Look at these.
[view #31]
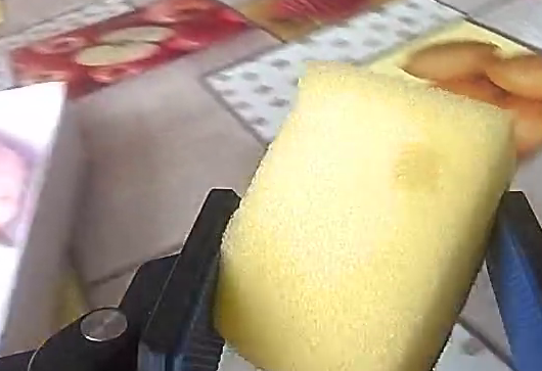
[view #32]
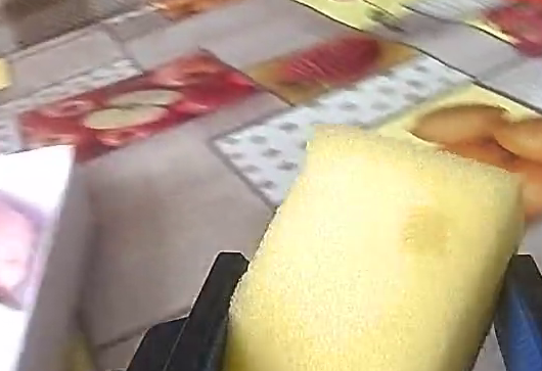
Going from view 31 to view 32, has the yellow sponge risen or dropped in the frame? Dropped.
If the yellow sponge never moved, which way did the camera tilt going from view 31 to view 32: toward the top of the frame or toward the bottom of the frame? Toward the top of the frame.
